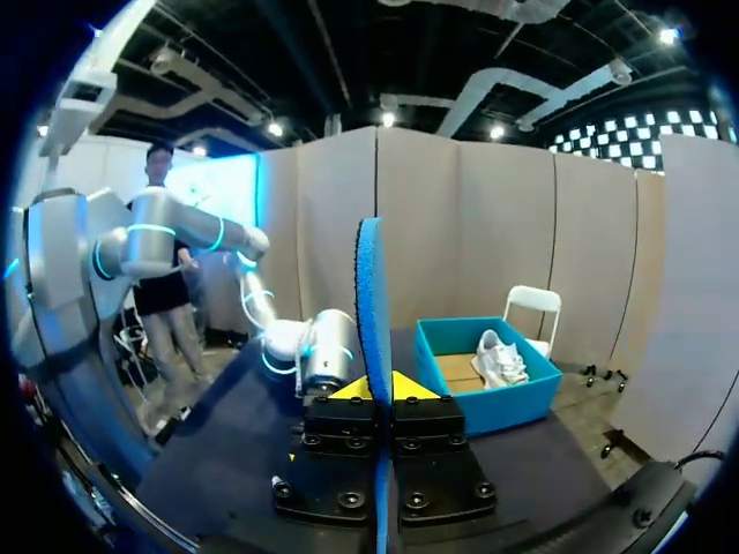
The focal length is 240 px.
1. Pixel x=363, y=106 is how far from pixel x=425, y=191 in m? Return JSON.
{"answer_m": 3.81}
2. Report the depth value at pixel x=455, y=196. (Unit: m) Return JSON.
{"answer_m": 1.75}
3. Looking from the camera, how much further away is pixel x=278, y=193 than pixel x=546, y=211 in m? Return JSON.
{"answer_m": 0.31}
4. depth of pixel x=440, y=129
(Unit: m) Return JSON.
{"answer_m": 4.15}
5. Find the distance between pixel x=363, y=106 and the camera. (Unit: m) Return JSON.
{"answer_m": 3.98}
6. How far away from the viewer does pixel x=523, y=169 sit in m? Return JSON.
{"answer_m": 1.51}
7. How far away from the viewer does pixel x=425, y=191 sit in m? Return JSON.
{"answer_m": 1.66}
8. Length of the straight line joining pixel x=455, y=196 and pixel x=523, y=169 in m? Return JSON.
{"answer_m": 0.62}
